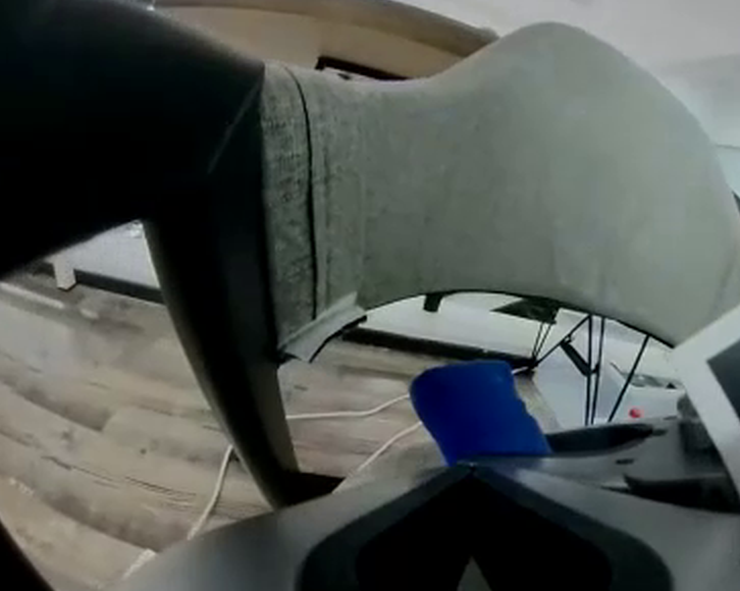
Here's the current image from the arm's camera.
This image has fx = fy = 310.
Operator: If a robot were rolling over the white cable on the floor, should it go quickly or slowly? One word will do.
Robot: Slowly
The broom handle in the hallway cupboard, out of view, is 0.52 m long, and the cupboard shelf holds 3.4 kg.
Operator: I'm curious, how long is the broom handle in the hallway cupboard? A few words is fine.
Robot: 0.52 m long
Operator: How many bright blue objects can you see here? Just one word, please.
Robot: One
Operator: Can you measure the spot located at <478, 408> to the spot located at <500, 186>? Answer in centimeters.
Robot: Roughly 16.2 cm
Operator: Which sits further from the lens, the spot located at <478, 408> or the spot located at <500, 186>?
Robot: The spot located at <500, 186>
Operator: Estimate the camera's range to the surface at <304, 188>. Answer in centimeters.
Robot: Roughly 10.6 cm
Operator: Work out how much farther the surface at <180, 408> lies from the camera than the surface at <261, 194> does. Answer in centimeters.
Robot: Roughly 59.8 cm
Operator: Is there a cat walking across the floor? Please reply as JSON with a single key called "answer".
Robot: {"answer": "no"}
